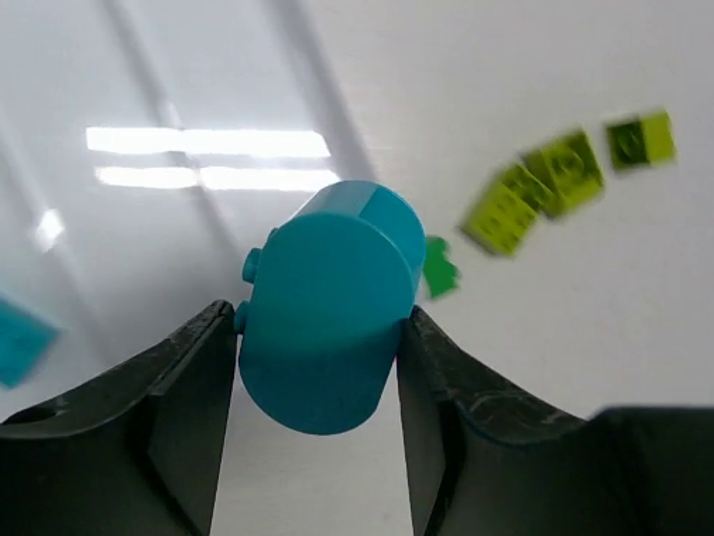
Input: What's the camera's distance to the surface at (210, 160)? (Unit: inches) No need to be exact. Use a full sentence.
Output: The camera is separated from the surface at (210, 160) by 11 inches.
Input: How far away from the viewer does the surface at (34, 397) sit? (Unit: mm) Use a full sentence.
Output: The camera is separated from the surface at (34, 397) by 274 millimeters.
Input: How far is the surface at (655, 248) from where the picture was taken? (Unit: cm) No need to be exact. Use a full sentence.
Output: In this image, the depth of the surface at (655, 248) is roughly 38 centimeters.
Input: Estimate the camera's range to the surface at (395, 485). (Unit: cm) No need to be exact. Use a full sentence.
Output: The range from the camera to the surface at (395, 485) is 34 centimeters.
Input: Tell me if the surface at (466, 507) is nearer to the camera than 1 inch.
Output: no
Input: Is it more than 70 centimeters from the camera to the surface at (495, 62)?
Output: no
